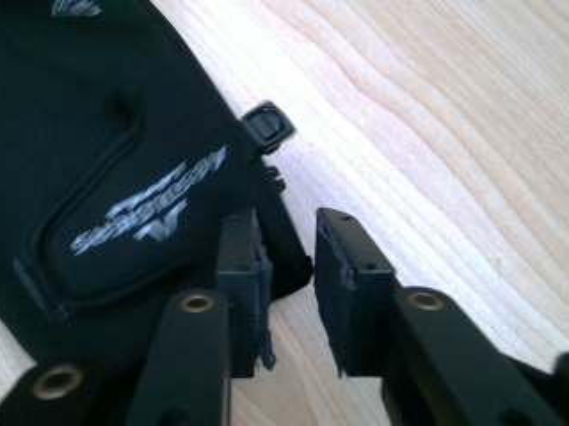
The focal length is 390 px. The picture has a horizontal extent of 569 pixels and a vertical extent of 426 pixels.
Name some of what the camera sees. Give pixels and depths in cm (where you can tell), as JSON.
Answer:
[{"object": "glove", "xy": [98, 132], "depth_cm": 12.0}, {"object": "small black clip", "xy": [269, 123]}]

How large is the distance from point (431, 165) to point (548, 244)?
6.0 centimetres

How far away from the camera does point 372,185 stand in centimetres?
16.8

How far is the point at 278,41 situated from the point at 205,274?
122 millimetres

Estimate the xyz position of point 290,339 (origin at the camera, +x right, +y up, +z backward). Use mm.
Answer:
(2, -48, -145)

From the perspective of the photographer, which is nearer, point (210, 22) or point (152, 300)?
point (152, 300)

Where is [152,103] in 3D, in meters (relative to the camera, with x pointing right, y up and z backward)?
(-0.041, 0.034, -0.116)

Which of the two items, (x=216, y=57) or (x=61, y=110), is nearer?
(x=61, y=110)

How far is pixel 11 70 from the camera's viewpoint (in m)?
0.127

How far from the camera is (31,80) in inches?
5.00

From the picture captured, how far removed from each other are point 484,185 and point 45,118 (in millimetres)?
178

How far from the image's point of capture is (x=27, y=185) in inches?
4.54

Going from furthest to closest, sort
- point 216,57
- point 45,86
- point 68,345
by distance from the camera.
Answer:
point 216,57 > point 45,86 > point 68,345

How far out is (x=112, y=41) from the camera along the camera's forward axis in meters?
0.133

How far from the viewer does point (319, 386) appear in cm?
14.3

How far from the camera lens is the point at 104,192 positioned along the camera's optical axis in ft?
0.365

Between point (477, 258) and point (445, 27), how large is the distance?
4.51 inches

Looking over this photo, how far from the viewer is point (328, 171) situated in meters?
0.166
